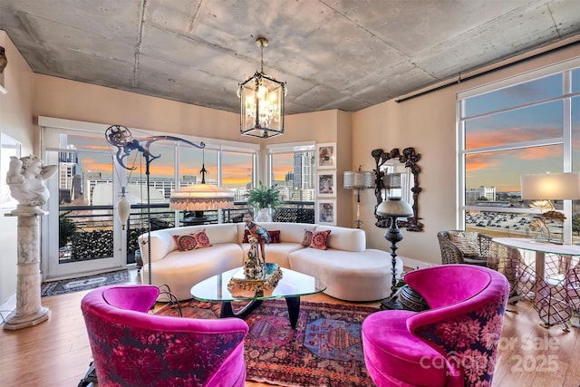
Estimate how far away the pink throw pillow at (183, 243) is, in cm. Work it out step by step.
Endpoints: (175, 242), (197, 242)
True size ≈ 33.1 cm
Apparent size = 197 − 175 = 22 px
Focal length ≈ 250 px
Depth = focal length × true size / apparent size = 250 × 33.1 / 22 = 376.1 cm
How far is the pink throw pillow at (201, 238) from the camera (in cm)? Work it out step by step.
Endpoints: (200, 230), (203, 247)
True size ≈ 27.9 cm
Apparent size = √((203 − 200)² + (247 − 230)²) = 17 px
Depth = focal length × true size / apparent size = 250 × 27.9 / 17 = 410.3 cm
